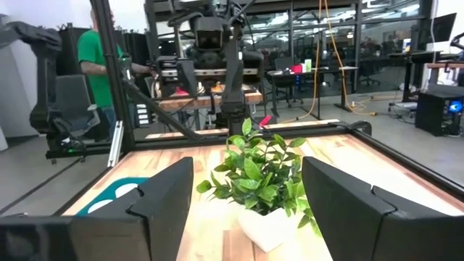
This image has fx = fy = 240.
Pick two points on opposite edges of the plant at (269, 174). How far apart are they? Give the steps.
Physical size: about 11.1 cm
Edge pixels: (256, 212), (282, 138)
Size in pixels = sqrt((282 - 256)^2 + (212 - 138)^2) = 78 px
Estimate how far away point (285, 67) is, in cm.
415.3
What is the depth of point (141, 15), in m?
3.509
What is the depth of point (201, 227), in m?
0.394
